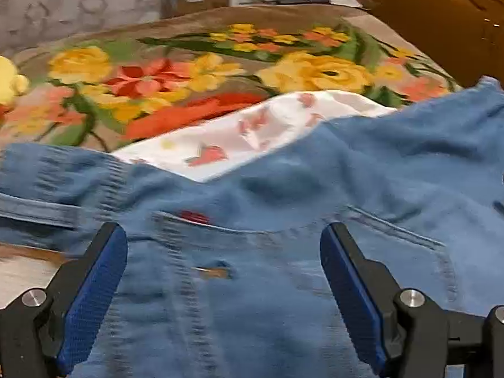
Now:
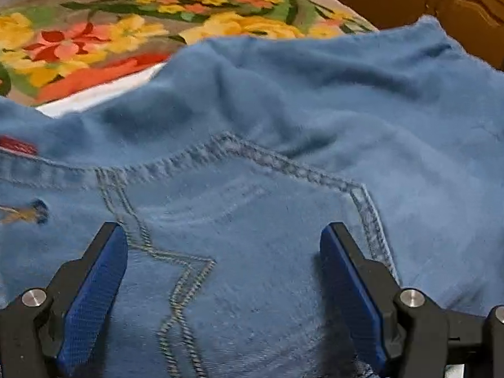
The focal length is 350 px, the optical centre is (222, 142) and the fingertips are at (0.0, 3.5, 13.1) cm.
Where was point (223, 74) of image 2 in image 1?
[346, 158]
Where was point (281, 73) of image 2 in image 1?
[380, 148]
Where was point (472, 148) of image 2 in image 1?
out of view
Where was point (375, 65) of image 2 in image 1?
[448, 133]
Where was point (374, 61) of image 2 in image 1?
[447, 128]
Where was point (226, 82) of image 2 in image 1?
[348, 165]
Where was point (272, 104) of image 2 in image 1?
[380, 181]
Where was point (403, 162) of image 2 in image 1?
[470, 225]
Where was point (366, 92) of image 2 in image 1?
[443, 160]
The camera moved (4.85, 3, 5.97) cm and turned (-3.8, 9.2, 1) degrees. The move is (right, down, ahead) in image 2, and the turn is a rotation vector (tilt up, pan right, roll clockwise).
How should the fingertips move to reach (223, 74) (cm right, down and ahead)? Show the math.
Match in image 1: (346, 158)
Lens distortion: too large to triangulate
Estimated depth ≈ 19.5 cm
Right of the camera = (x - centre x) · depth / focal length = (223 - 222) · 19.5 / 350 = 0.1 cm
Down from the camera = (y - centre y) · depth / focal length = (74 - 142) · 19.5 / 350 = -3.8 cm
Offset = (right, down, depth) - fingertips = (0.1, -3.8, 19.5) - (0.0, 3.5, 13.1) = (0.1, -7.3, 6.4) cm
Would closing now pinch that exact spot? no
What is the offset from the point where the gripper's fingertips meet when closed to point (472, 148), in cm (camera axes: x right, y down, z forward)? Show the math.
Match in image 1: out of view, so can't triangulate
Estimated depth ≈ 20.0 cm
Right of the camera ≈ 17.6 cm
Down from the camera ≈ 0.4 cm
Offset = (right, down, depth) - fingertips = (17.6, 0.4, 20.0) - (0.0, 3.5, 13.1) = (17.6, -3.1, 6.9) cm
Would closing now pinch that exact spot? no
